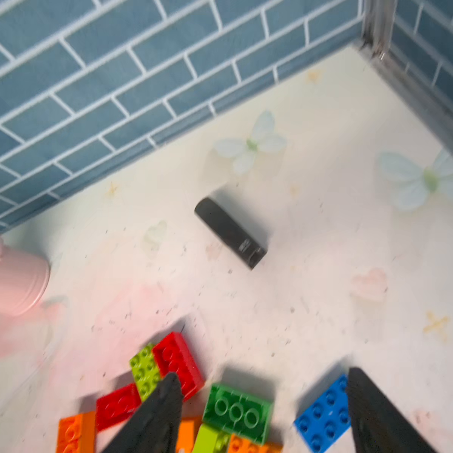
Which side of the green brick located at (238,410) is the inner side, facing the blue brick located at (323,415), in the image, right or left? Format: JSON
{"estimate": "right"}
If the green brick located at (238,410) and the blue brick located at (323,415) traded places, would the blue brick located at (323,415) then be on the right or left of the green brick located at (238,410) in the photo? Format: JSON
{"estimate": "left"}
